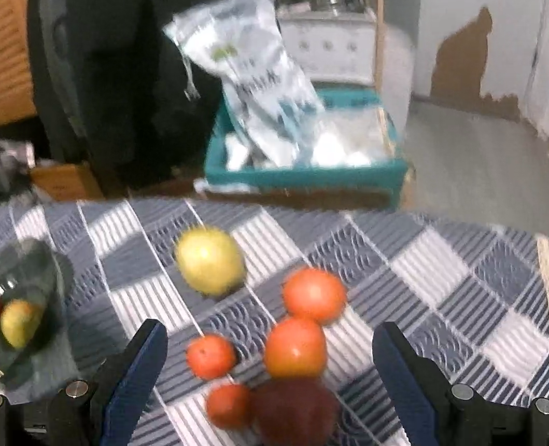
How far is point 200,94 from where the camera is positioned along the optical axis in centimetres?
59.7

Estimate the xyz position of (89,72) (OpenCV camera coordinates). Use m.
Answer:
(-0.345, -0.292, 0.485)

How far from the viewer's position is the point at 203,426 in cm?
25.1

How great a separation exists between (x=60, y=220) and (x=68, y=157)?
321 millimetres

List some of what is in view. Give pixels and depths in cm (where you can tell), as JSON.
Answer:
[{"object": "glass bowl", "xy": [23, 281]}, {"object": "dark red apple", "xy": [290, 413], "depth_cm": 20.8}, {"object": "yellow-green fruit", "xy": [18, 322], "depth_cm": 27.2}, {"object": "yellow pear", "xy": [210, 260], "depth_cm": 31.8}]

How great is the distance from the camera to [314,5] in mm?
668

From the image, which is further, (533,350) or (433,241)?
(433,241)

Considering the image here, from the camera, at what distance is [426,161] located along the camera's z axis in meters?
1.120

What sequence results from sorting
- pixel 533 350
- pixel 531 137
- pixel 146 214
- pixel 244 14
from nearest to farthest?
pixel 533 350 < pixel 146 214 < pixel 244 14 < pixel 531 137

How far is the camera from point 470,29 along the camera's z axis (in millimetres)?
1103

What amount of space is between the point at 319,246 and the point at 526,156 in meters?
1.387

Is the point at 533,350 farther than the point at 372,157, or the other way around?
the point at 372,157

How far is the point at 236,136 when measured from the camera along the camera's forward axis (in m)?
0.642

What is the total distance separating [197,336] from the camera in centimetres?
31.8

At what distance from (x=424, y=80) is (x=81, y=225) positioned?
1593mm

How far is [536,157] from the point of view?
3.655 feet

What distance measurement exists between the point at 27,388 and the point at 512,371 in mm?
549

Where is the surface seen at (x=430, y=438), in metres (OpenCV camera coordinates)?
(0.039, 0.052, 0.058)
